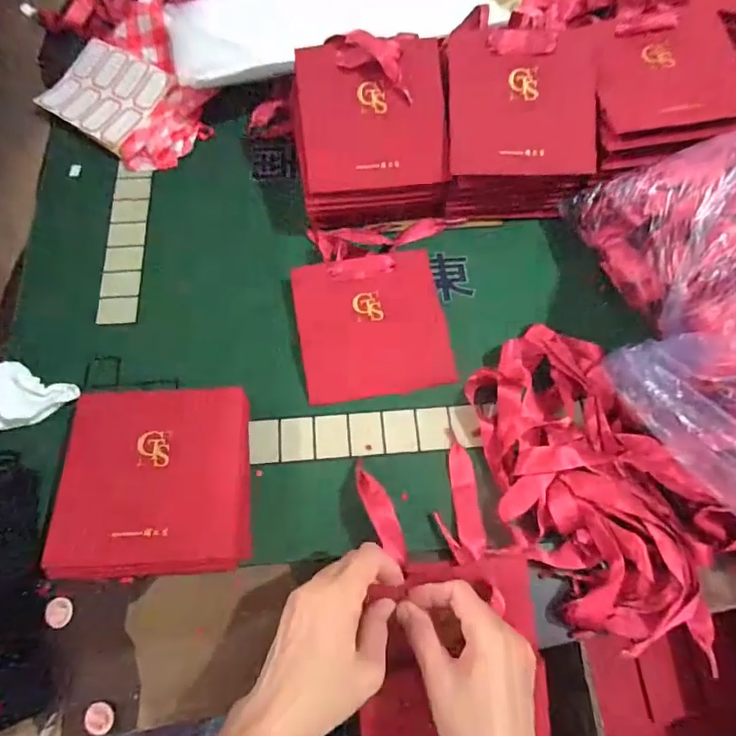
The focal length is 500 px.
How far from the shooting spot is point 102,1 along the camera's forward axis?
647 mm

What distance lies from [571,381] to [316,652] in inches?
11.60

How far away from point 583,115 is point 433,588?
44.5 centimetres

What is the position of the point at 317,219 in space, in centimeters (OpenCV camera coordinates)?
(-5.1, -15.0, 50.5)

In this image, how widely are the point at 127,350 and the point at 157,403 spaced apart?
0.285 feet

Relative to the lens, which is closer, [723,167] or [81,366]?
[723,167]

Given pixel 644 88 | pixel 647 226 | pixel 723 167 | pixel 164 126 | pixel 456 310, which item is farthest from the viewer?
pixel 456 310

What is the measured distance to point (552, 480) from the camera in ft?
1.35

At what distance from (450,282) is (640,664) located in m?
0.55

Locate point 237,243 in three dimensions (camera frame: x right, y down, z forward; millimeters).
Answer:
(-141, -134, 538)

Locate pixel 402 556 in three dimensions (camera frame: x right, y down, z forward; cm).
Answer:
(2.6, 14.7, 38.8)

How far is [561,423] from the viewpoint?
42.0cm

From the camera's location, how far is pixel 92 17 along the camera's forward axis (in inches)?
25.53

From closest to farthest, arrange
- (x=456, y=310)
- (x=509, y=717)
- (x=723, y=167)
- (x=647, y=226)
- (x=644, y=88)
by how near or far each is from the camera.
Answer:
(x=509, y=717) → (x=723, y=167) → (x=647, y=226) → (x=644, y=88) → (x=456, y=310)

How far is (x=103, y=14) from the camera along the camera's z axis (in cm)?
65.1

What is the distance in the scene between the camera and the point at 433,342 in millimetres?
478

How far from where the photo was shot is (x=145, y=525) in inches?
15.18

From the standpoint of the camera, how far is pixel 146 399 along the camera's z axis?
42.5 cm

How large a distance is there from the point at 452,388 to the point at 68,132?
52.1 centimetres

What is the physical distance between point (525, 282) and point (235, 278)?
0.44 metres

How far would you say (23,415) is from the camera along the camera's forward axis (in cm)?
43.5
